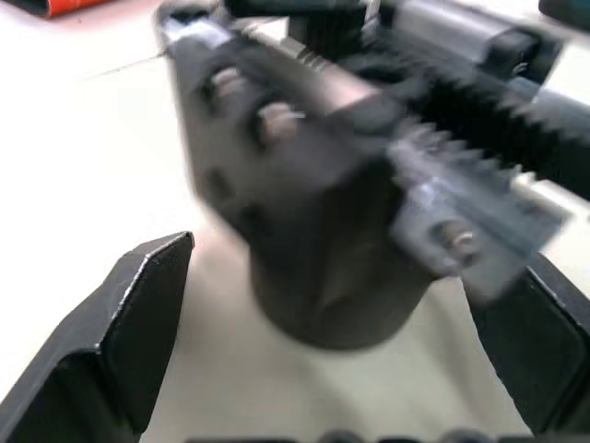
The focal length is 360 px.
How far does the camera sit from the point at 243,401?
0.268 feet

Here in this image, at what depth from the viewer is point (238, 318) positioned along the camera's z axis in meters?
0.096

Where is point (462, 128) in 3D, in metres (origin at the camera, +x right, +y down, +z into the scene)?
(0.030, -0.016, 0.064)

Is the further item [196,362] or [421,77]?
[196,362]

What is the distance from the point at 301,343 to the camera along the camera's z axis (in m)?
0.093

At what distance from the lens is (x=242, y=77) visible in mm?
61

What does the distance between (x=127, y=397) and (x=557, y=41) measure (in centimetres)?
9.9

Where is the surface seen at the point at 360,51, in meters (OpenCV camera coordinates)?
(0.014, -0.034, 0.071)

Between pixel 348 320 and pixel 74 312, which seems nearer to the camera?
pixel 74 312

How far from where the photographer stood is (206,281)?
0.103 metres

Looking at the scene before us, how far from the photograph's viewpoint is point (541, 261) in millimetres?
72

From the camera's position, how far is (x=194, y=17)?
0.234 feet

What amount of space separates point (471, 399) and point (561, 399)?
0.085 ft

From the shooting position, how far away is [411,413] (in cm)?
8.3

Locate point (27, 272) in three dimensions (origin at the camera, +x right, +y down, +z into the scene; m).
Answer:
(-0.075, 0.014, 0.101)

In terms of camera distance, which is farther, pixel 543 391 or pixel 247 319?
pixel 247 319

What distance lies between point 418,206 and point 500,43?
0.108ft

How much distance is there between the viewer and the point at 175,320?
0.088 metres

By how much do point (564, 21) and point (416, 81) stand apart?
0.290 m

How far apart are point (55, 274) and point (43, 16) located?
0.660 feet

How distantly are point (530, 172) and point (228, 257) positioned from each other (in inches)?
3.12
